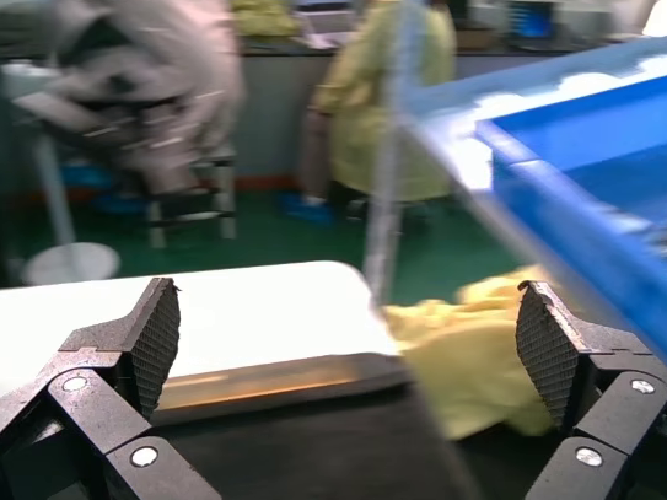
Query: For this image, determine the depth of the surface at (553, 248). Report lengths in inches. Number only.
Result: 16.0
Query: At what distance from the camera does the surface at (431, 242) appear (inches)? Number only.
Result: 98.0
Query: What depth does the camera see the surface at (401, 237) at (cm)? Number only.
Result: 249.8
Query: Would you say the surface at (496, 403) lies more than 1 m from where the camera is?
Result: No.
